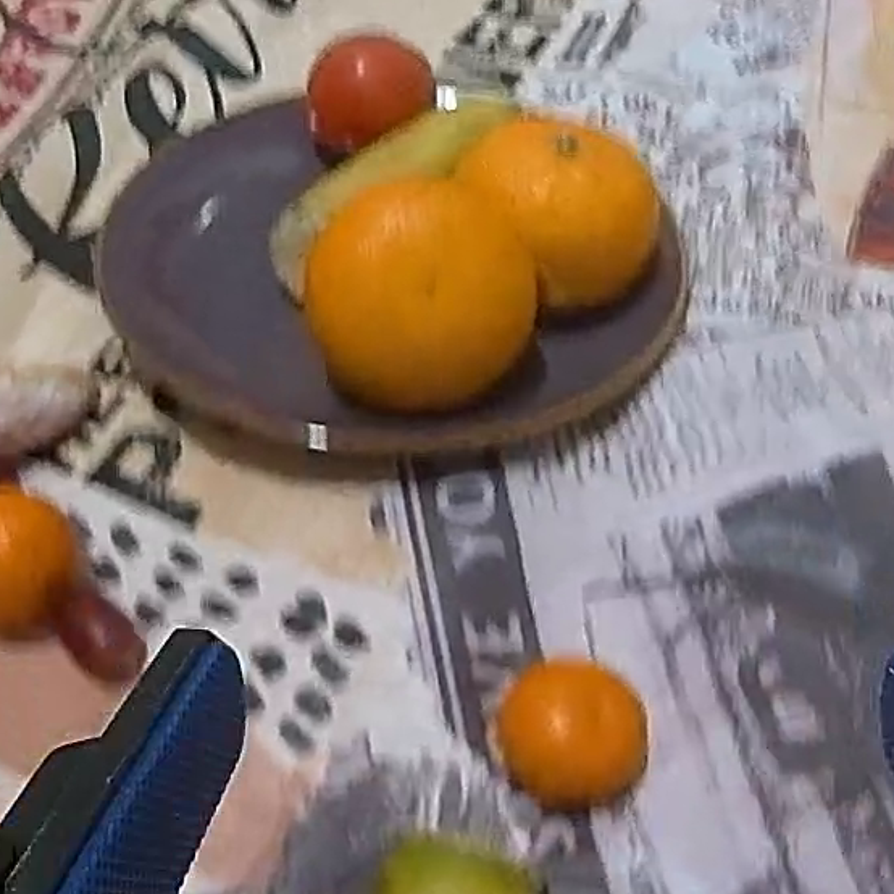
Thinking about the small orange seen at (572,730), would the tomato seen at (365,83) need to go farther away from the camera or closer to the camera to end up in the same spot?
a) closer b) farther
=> a) closer
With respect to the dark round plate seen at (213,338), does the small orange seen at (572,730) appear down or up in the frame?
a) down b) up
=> a) down
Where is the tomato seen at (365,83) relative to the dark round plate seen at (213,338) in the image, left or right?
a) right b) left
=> a) right
